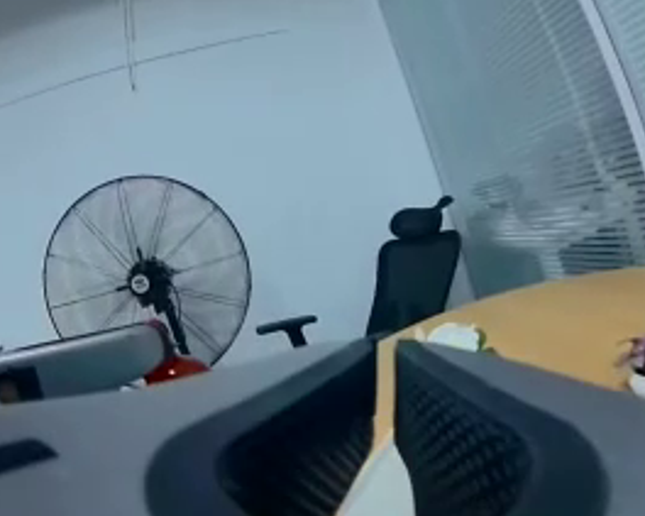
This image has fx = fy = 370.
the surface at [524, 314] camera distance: 78.2 centimeters
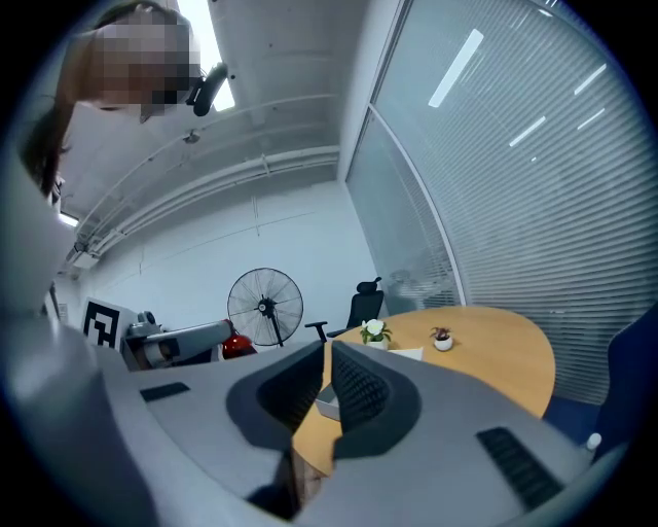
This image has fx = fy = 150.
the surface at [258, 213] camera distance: 212.4 centimeters
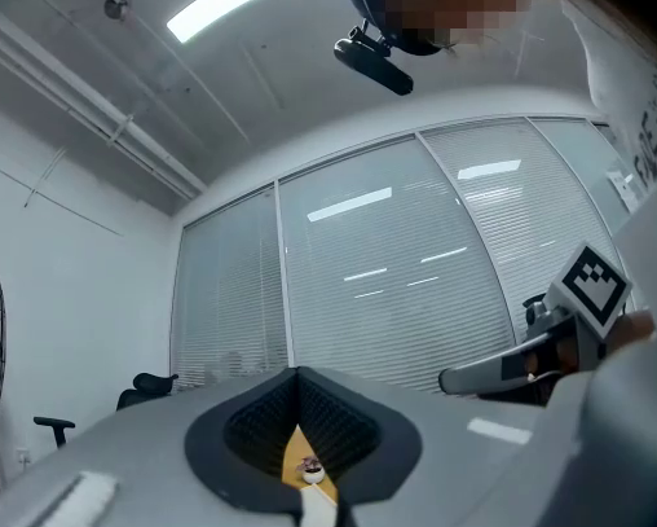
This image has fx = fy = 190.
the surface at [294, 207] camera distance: 134.1 centimeters
